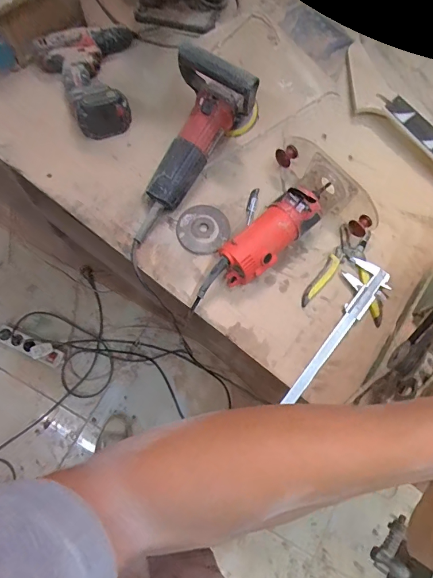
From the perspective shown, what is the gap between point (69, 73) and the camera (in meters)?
0.64

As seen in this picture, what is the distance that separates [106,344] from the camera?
125.6cm

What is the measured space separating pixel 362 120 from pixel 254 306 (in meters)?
0.40

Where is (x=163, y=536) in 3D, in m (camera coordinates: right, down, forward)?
(-0.030, 0.143, 0.221)

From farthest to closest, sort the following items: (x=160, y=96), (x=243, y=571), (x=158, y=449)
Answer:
1. (x=243, y=571)
2. (x=160, y=96)
3. (x=158, y=449)

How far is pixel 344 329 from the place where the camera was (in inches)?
23.59

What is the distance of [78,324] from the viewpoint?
1246mm

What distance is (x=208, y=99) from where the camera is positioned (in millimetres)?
590

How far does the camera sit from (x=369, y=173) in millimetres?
675

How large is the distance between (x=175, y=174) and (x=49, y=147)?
0.24 metres

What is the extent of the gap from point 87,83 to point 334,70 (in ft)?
1.51

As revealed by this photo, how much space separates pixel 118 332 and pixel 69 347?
6.20 inches

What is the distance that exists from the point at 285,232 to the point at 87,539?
0.47 metres

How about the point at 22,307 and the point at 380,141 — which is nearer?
the point at 380,141

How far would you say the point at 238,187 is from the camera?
0.67 metres

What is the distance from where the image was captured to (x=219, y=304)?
0.61 m

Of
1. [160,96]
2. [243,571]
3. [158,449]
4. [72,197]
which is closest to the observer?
[158,449]

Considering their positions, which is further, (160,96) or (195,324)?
(195,324)

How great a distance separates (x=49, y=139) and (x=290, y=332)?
527 mm

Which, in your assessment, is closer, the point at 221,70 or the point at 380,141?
the point at 221,70

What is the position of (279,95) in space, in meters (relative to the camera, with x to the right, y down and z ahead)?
(0.118, -0.361, 0.715)

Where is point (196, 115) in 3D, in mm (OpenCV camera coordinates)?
(-32, -277, 611)

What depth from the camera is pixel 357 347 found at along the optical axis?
60.0 cm
